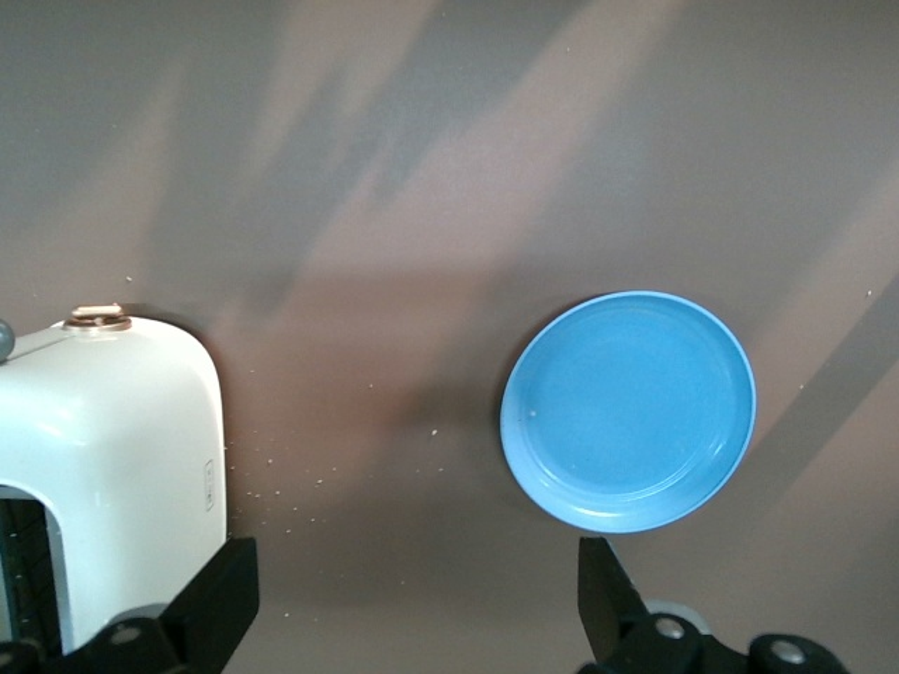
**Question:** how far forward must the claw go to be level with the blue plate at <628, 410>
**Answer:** 10.9 inches

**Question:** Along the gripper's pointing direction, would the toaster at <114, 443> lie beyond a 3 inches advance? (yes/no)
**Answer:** yes

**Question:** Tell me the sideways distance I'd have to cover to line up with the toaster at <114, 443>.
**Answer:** left: 6.6 inches

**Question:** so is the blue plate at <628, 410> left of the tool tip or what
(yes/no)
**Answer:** no

